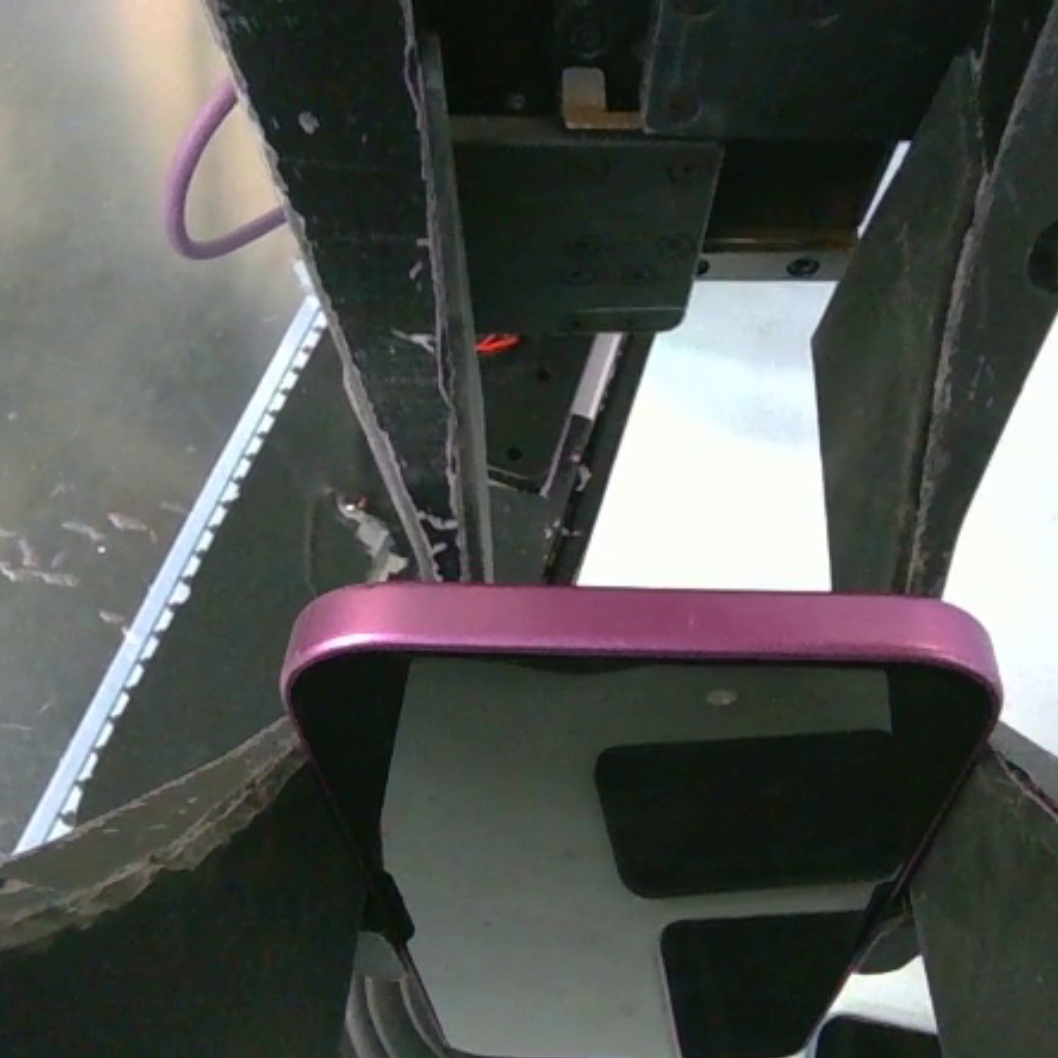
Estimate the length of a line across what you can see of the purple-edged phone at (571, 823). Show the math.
True span ≈ 6.7 cm
Edges: (342, 817), (931, 833)
Apparent span = √((931 − 342)² + (833 − 817)²) = 589 px
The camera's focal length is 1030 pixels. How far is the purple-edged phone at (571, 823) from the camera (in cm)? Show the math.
Depth = focal length × true span / apparent span = 1030 × 6.7 / 589 = 11.7 cm
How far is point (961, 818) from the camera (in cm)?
11.2
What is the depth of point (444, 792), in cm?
11.0
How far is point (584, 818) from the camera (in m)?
0.114
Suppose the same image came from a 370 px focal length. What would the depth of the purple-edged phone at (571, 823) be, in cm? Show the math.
Depth = focal length × true span / apparent span = 370 × 6.7 / 589 = 4.2 cm
